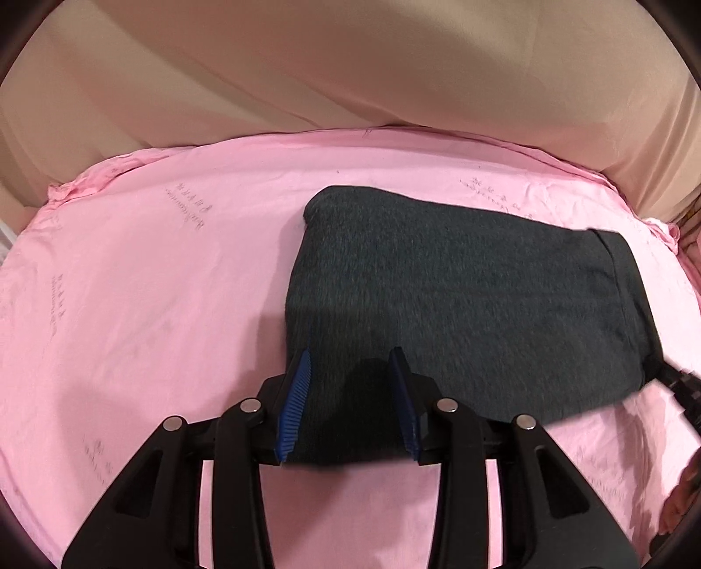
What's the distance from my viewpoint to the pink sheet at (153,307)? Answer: 17.7 centimetres
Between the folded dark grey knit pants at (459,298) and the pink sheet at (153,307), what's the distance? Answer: 23.0 centimetres
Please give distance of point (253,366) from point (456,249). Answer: 15.9 centimetres
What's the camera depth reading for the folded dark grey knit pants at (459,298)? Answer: 16.4 centimetres
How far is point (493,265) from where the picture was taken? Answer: 17.8 centimetres
